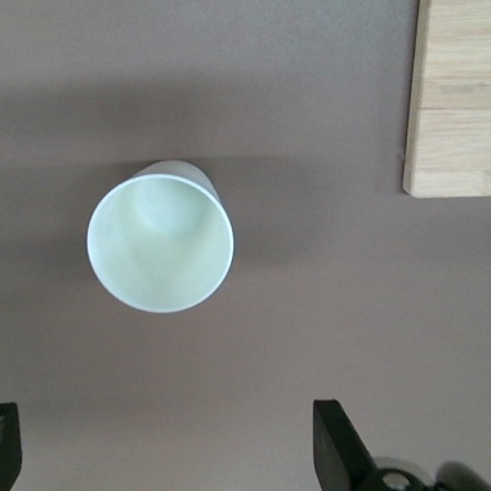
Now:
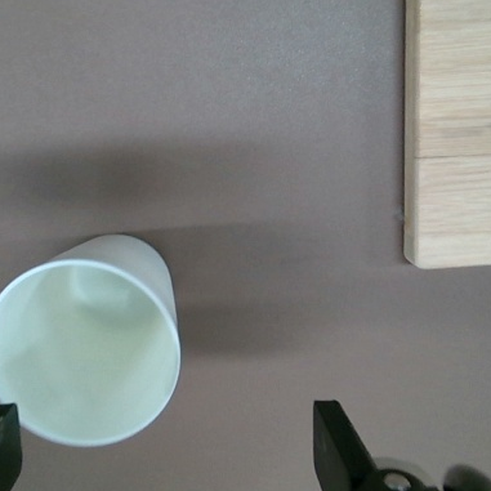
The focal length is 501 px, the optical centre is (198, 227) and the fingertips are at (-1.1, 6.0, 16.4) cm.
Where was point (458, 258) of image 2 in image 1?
[445, 190]
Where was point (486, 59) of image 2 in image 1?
[482, 31]
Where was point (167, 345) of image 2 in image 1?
[220, 246]
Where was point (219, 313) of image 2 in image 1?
[254, 228]
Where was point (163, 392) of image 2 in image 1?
[215, 278]
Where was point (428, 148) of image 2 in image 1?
[429, 101]
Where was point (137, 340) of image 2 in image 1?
[193, 244]
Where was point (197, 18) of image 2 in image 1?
out of view
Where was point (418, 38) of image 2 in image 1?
[429, 10]
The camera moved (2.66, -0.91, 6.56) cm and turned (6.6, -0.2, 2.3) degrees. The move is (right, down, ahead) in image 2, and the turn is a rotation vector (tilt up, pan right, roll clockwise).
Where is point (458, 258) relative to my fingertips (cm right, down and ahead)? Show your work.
Match in image 1: (445, 190)
Lens distortion: small, but there's too little parallax to triangulate reliably
Estimated depth ≈ 24.3 cm
Right of the camera = (x - centre x) * depth / focal length = (458 - 198) * 24.3 / 501 = 12.6 cm
Down from the camera = (y - centre y) * depth / focal length = (258 - 227) * 24.3 / 501 = 1.5 cm
From the fingertips = (right, down, depth) - fingertips = (12.6, 1.5, 24.3) - (-1.1, 6.0, 16.4) = (13.7, -4.5, 7.9) cm
Between the fingers? no
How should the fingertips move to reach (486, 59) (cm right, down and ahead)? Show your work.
Match in image 1: (482, 31)
Lens distortion: small, but there's too little parallax to triangulate reliably
Estimated depth ≈ 22.2 cm
Right of the camera = (x - centre x) * depth / focal length = (486 - 198) * 22.2 / 501 = 12.8 cm
Down from the camera = (y - centre y) * depth / focal length = (59 - 227) * 22.2 / 501 = -7.4 cm
From the fingertips = (right, down, depth) - fingertips = (12.8, -7.4, 22.2) - (-1.1, 6.0, 16.4) = (13.9, -13.4, 5.8) cm
Between the fingers? no
